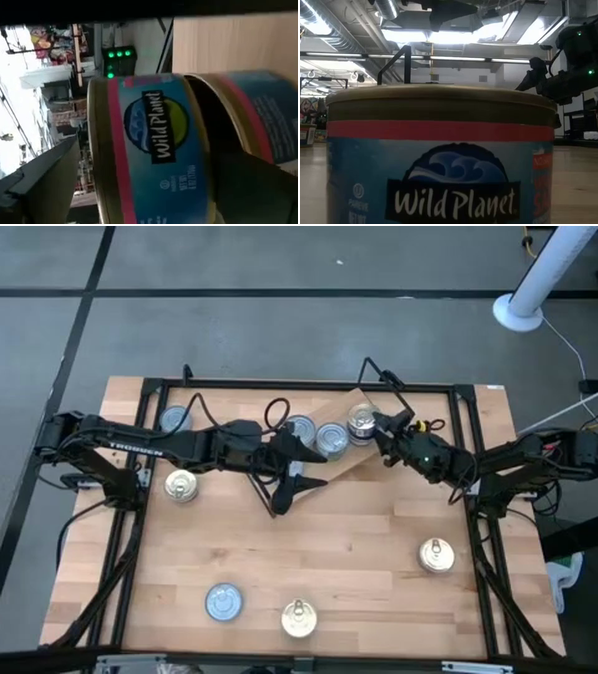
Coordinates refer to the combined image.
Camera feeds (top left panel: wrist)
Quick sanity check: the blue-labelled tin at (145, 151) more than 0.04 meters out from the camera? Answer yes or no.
yes
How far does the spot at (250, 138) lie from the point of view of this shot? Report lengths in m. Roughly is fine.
About 0.1 meters from the camera.
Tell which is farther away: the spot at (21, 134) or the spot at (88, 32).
The spot at (21, 134).
